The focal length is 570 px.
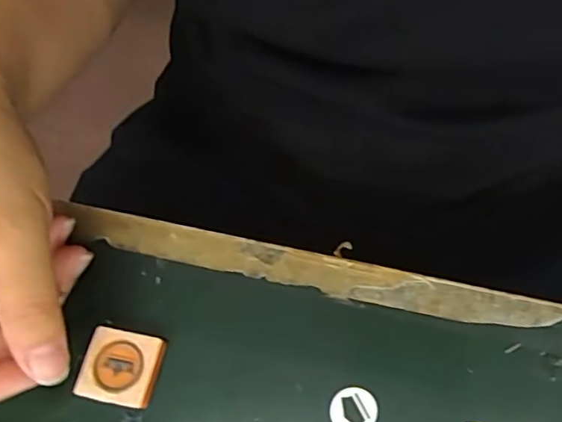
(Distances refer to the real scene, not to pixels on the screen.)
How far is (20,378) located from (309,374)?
0.110 meters

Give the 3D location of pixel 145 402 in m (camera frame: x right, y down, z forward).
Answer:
(-0.054, 0.079, 0.240)

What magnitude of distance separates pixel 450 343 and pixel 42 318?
15.7cm

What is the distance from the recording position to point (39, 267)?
0.229 meters

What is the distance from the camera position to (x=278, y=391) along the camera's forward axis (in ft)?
0.764

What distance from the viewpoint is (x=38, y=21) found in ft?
0.973

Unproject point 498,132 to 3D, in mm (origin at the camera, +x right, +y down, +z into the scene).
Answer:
(114, -41, 284)

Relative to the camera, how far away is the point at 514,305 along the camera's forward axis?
222 millimetres

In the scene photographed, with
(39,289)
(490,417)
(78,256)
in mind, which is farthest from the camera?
(78,256)

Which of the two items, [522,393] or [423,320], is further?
[423,320]

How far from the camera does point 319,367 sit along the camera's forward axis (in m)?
0.233

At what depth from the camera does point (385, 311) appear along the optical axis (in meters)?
0.235

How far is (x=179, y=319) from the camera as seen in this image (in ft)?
0.841

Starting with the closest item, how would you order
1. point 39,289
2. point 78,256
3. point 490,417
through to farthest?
point 490,417
point 39,289
point 78,256

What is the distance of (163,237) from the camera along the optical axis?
0.898ft

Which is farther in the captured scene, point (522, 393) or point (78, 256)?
point (78, 256)

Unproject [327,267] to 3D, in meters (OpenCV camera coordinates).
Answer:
(0.022, 0.025, 0.249)

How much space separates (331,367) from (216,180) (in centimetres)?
20.4

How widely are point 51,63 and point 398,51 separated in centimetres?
16.7

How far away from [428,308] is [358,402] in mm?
48

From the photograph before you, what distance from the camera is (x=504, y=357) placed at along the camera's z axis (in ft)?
0.704

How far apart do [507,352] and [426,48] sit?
14.2 cm

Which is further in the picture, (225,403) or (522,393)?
(225,403)
